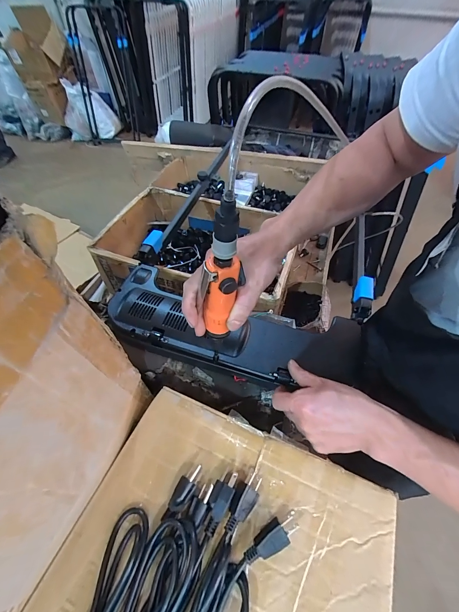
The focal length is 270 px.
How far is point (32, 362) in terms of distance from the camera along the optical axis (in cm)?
20.9

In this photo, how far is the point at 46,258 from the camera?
0.214m

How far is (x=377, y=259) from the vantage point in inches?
56.20

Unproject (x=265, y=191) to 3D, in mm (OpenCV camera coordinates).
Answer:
(147, -470, 1093)

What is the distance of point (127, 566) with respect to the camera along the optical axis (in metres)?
0.287

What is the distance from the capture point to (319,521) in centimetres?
31.7

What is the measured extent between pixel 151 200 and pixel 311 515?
930 mm

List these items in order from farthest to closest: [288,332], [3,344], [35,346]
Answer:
[288,332]
[35,346]
[3,344]

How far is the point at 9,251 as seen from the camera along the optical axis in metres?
0.181

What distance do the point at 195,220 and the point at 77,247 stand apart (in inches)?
50.10

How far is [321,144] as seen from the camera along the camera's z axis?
105.2 centimetres

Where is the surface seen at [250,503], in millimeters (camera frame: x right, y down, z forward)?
(25, 234, 317)

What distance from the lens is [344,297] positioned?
5.611ft

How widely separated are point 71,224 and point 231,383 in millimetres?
2076

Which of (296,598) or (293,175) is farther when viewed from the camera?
(293,175)

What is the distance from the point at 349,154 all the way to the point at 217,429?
42.9cm

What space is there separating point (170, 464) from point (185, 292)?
22.9 cm

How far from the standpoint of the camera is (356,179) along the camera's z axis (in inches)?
14.58

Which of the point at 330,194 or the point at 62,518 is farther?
the point at 330,194

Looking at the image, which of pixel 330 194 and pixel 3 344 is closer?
pixel 3 344

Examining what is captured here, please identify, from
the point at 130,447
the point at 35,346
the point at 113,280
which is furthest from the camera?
the point at 113,280

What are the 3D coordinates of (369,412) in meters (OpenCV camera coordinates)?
(0.174, 0.133, 0.333)

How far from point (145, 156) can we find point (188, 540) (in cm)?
130.4
